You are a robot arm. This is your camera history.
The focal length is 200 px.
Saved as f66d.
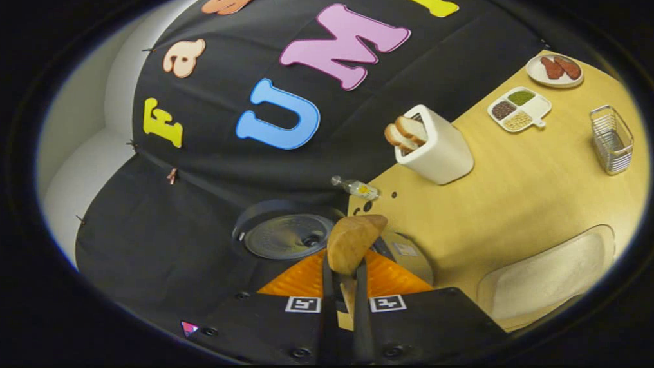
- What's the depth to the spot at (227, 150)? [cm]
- 81.8 cm
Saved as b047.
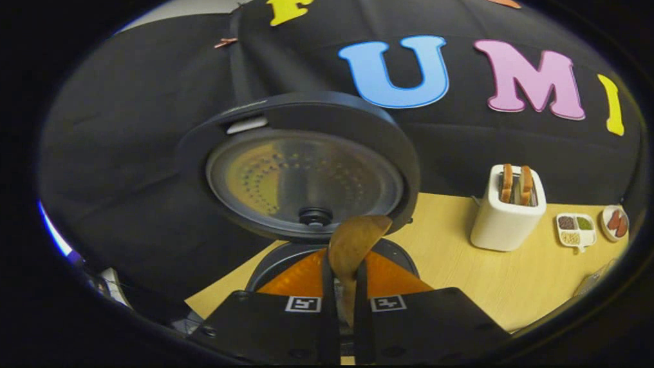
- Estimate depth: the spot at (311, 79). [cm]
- 61.8 cm
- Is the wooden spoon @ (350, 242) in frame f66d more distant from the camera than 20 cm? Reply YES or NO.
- NO
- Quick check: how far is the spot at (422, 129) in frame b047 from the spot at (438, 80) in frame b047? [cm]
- 21.1 cm
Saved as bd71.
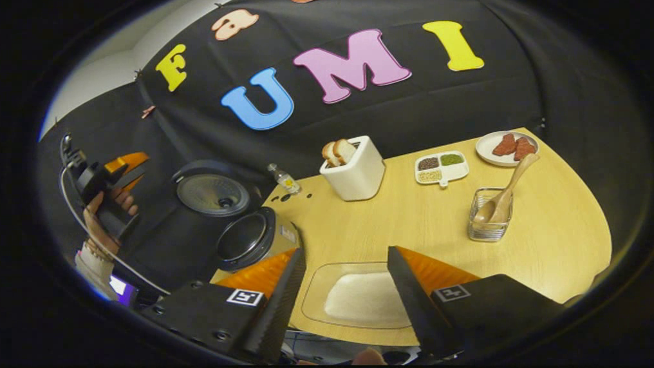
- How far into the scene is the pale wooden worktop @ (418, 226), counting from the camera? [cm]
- 40.7 cm
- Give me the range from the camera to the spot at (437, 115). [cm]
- 59.5 cm
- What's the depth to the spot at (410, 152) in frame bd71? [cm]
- 70.8 cm
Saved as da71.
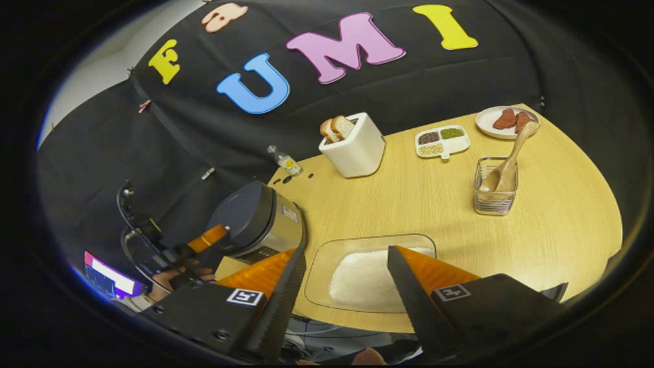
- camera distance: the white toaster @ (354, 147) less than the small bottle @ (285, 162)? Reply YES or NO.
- YES
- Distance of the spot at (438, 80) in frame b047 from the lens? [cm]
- 41.4 cm
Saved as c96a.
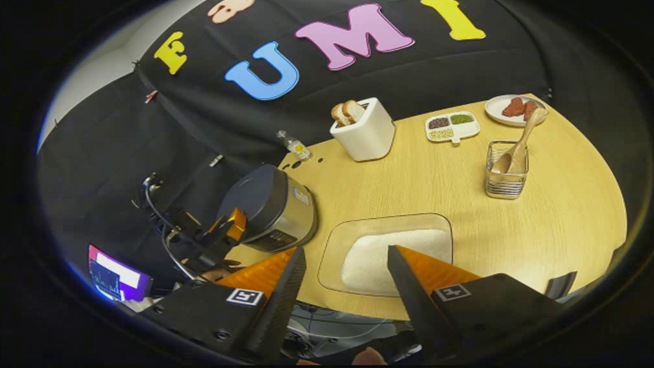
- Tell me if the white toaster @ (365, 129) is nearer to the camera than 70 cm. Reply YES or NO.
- YES
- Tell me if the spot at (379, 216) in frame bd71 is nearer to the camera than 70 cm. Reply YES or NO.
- YES
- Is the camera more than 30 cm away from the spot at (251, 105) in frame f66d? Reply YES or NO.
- YES
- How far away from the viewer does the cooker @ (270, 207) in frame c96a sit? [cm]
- 39.9 cm
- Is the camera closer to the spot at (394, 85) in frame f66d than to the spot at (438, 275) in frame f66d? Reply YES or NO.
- NO
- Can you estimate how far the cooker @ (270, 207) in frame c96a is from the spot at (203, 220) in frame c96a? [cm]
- 134.2 cm
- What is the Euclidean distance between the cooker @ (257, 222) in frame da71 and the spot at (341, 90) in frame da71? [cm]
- 59.1 cm
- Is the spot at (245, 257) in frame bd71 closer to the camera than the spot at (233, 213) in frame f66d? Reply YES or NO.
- YES
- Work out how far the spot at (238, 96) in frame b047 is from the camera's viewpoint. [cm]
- 70.2 cm
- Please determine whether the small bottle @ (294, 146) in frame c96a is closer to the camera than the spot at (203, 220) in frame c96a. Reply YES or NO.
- YES
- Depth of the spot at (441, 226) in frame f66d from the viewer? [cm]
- 39.6 cm
